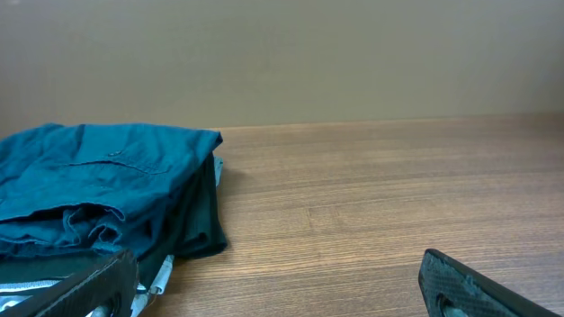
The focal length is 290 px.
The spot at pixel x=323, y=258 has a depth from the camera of 31.3cm.
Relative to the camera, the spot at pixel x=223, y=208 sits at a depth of 38.5cm.
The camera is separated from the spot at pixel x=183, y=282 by 28.7cm.
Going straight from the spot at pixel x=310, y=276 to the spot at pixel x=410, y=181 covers 23.5cm.
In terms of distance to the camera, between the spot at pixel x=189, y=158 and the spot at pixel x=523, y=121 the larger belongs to the spot at pixel x=523, y=121.
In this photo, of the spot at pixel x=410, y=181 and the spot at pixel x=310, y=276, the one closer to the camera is the spot at pixel x=310, y=276.
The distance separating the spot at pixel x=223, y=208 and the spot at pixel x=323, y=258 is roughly 14.7cm.
